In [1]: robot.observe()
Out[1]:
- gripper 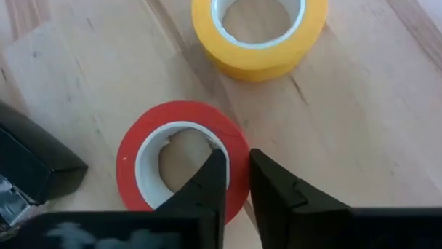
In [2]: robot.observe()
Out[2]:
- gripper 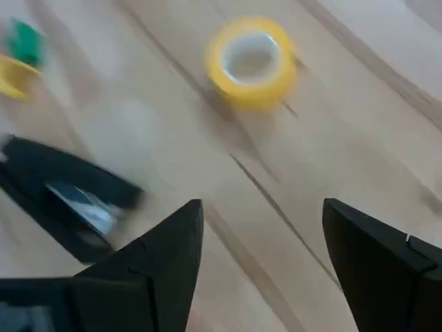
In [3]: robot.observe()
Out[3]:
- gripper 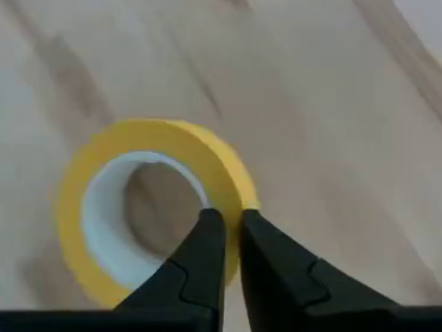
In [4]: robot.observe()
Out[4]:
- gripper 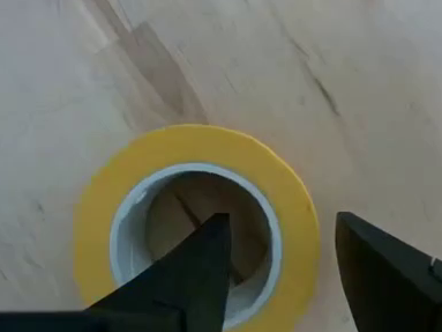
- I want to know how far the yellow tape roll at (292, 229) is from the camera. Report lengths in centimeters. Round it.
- 10 cm.
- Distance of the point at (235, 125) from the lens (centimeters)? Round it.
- 12 cm.
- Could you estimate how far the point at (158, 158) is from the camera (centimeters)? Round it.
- 10 cm.
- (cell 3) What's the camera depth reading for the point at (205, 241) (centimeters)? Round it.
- 8 cm.
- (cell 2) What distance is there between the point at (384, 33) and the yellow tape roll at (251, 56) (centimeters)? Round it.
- 10 cm.
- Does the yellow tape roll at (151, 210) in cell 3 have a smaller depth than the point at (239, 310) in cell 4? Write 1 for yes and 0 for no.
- 0
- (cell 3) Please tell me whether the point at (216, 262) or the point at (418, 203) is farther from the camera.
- The point at (418, 203).
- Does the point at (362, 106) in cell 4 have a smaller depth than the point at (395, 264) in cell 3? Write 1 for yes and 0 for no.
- 1
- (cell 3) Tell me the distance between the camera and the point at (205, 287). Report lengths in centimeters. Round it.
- 6 cm.
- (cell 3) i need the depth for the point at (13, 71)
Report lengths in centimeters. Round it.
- 14 cm.
